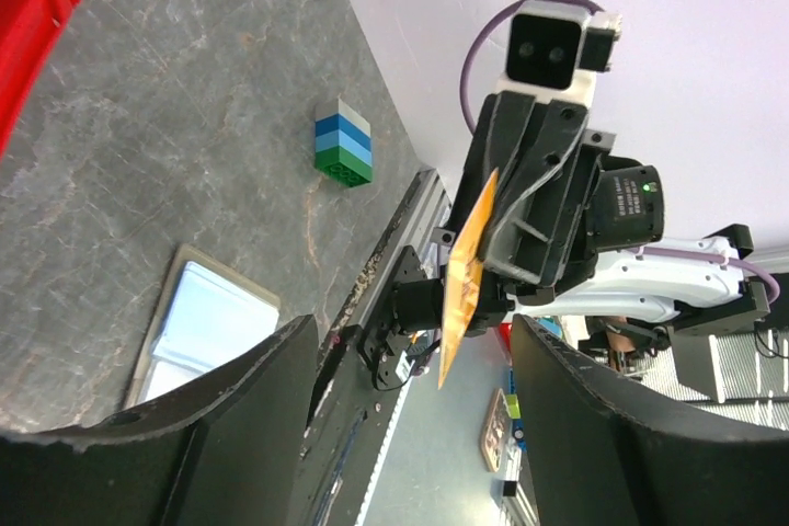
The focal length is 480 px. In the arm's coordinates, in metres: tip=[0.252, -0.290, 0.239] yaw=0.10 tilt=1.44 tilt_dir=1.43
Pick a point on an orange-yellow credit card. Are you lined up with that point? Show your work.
Orange-yellow credit card: at (465, 267)
Where the gripper would land, going straight down: (43, 387)
Gap right in the image ≈ 0.034 m
Gap up in the image ≈ 0.031 m
Image right, in the arm's axes = (cos(yaw), sin(yaw)) = (cos(0.10), sin(0.10)) = (0.995, 0.100)
Image up, in the arm's axes = (-sin(yaw), cos(yaw)) = (-0.100, 0.995)
Move = gap right * image right + gap up * image up = 0.034 * (0.995, 0.100) + 0.031 * (-0.100, 0.995) = (0.031, 0.034) m
Target = tip + move = (0.252, -0.290) + (0.031, 0.034) = (0.283, -0.256) m
Distance to move = sqrt(0.031^2 + 0.034^2) = 0.046 m
Lined up (within 0.02 m)? 0.046 >= 0.02, so no
